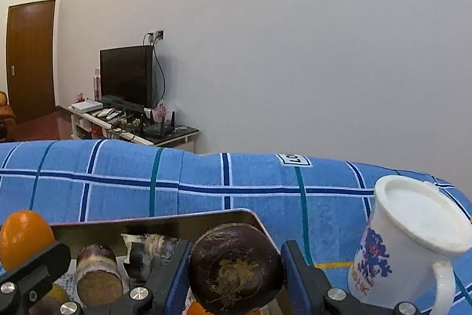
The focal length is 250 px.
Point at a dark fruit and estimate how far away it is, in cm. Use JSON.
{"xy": [236, 270], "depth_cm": 9.9}
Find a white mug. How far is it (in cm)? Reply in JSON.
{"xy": [415, 233], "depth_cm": 12.2}
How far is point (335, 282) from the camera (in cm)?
20.5
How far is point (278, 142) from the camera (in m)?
1.25
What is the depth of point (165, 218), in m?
0.19
